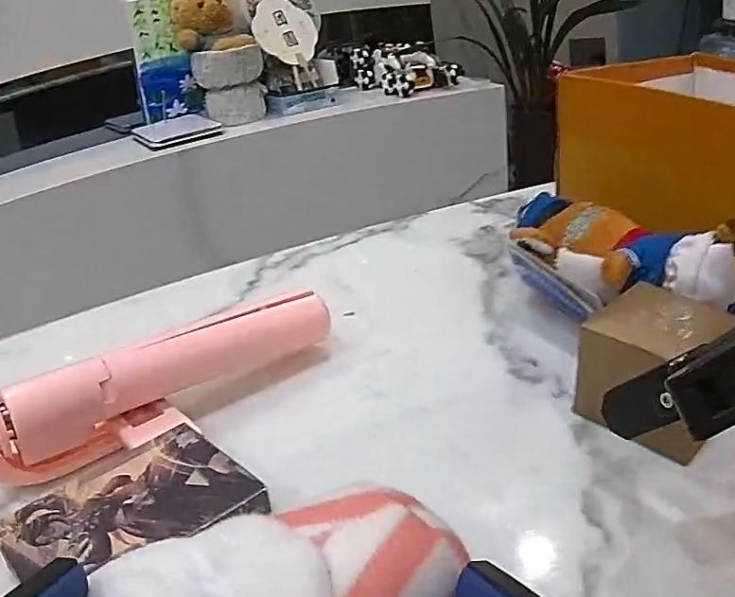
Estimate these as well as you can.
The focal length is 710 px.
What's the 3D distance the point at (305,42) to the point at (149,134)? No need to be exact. 40 cm.
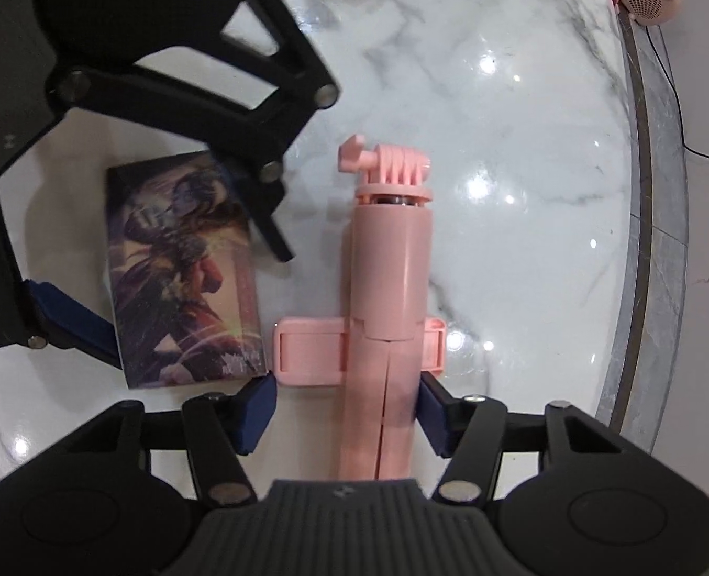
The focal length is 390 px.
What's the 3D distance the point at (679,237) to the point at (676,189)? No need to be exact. 13 cm.
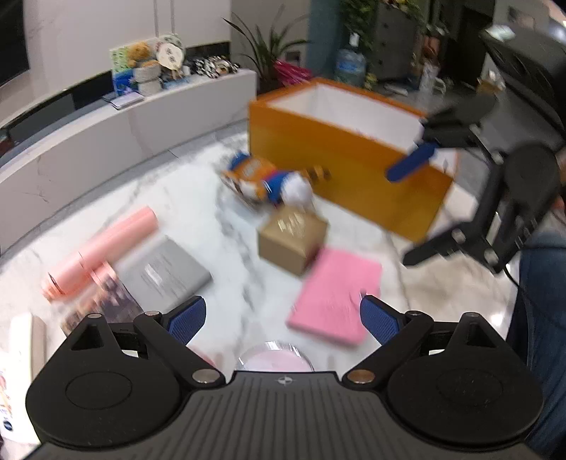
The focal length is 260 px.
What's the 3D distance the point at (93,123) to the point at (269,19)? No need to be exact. 134 cm.
